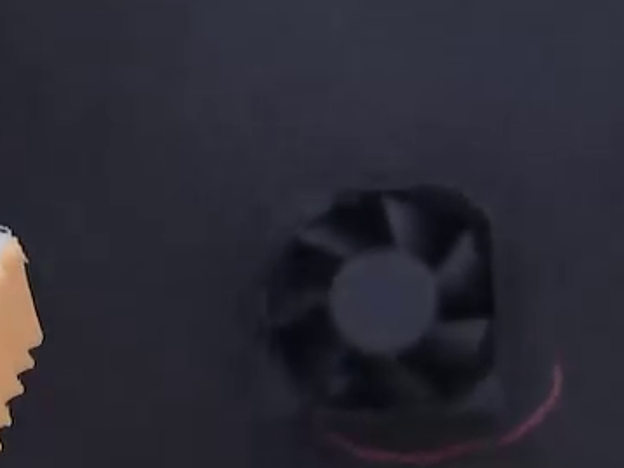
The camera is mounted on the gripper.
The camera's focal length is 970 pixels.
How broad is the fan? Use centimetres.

approx. 9.1 cm

